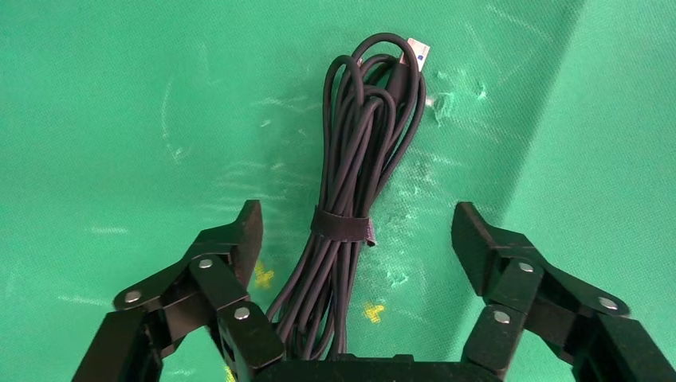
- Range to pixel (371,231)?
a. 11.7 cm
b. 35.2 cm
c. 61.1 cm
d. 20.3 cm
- d
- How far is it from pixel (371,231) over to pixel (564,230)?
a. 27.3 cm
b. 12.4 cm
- b
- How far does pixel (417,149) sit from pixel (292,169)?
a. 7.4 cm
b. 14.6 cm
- a
